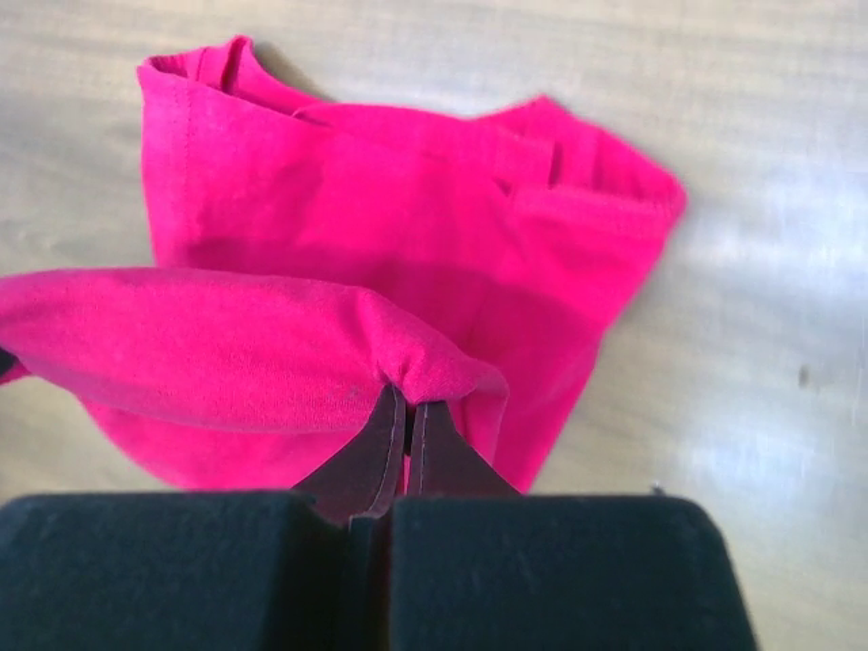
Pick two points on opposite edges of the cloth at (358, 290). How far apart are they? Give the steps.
Physical span ≈ 22.8 cm
Opposite edges: (142, 168), (570, 409)
Span in pixels = √((570 - 142)² + (409 - 168)²) = 491 px
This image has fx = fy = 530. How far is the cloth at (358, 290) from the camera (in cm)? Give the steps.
Distance = focal length · physical span / span in pixels = 530 · 22.8 / 491 = 24.6 cm
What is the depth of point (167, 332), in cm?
16.1
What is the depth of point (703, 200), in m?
0.196
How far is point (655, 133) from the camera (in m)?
0.196
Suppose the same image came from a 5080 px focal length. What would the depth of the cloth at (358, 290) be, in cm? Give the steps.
Distance = focal length · physical span / span in pixels = 5080 · 22.8 / 491 = 235.9 cm
